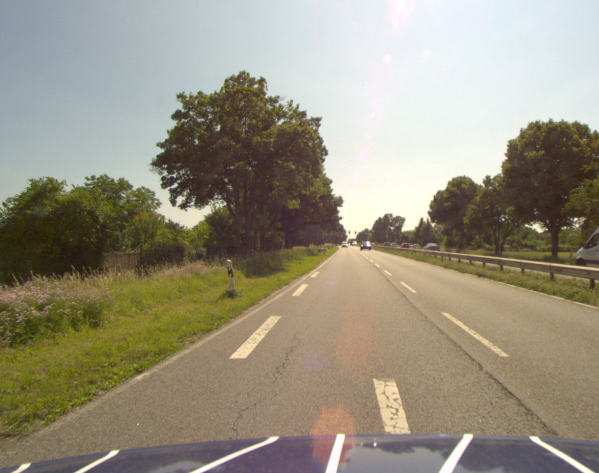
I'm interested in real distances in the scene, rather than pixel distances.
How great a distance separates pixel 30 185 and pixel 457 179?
70.2 meters

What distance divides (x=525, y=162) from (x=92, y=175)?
173 ft

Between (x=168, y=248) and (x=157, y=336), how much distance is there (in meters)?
25.0

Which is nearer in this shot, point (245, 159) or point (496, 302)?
point (496, 302)

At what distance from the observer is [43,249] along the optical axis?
62.7ft

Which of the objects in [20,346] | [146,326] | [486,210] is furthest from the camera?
[486,210]

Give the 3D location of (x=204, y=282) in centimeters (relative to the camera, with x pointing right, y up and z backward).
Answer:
(-315, -157, -1331)

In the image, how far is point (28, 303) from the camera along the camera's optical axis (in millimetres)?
6797

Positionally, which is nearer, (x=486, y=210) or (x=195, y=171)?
(x=195, y=171)

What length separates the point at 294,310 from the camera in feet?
31.1

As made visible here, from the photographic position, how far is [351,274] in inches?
727

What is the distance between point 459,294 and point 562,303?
2785mm

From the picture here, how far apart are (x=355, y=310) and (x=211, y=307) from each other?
3.79 m

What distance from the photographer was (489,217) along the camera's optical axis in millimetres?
48494

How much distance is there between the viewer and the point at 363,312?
28.1ft

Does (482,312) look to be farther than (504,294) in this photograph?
No

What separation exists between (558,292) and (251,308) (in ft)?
27.2

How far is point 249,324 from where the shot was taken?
26.2 ft

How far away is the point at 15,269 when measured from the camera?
17844 millimetres

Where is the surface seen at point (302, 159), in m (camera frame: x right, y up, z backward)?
(0.31, 4.46, -22.27)

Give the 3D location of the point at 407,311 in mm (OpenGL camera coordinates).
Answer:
(2575, -1755, -8564)

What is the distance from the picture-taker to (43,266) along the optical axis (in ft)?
61.5

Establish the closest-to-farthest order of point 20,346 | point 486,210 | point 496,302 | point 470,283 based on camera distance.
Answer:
point 20,346 → point 496,302 → point 470,283 → point 486,210
